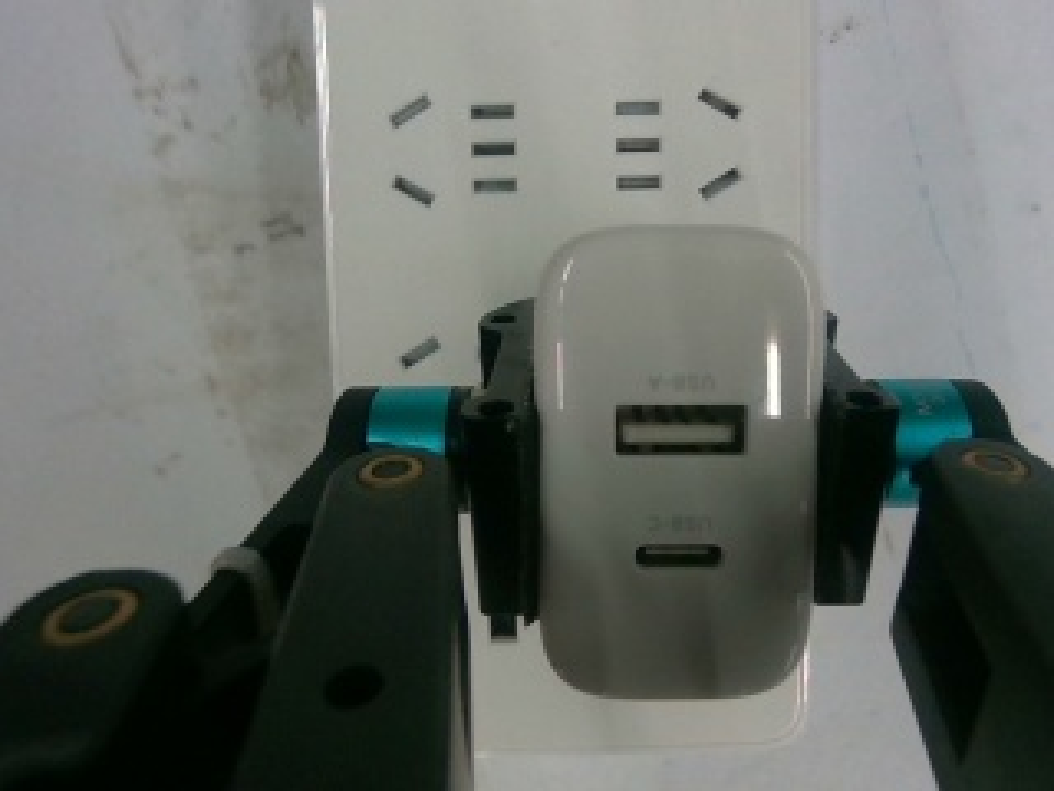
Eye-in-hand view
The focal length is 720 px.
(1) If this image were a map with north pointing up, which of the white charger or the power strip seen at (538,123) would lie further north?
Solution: the power strip
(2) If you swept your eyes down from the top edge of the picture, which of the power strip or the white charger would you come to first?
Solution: the power strip
